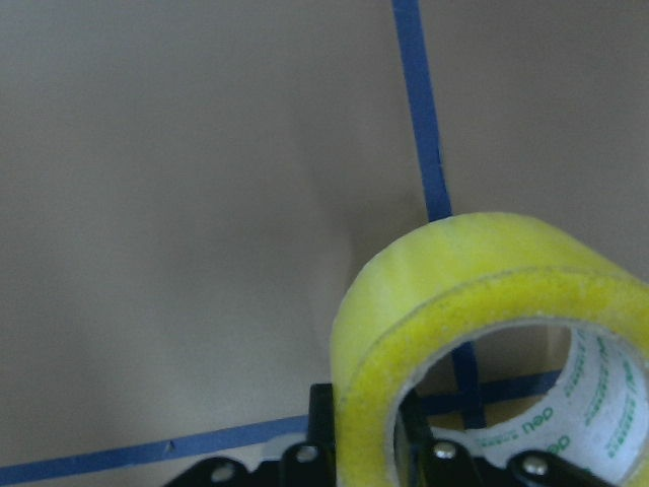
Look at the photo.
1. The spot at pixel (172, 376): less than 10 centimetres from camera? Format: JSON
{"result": false}
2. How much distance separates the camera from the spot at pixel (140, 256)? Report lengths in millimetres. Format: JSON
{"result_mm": 206}
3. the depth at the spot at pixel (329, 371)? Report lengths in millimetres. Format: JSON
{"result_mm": 211}
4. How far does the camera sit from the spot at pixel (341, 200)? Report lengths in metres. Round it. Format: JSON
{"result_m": 0.20}
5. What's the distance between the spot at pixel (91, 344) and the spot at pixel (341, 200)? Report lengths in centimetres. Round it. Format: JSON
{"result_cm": 13}
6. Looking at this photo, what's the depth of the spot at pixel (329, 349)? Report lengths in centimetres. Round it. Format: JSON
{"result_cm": 21}
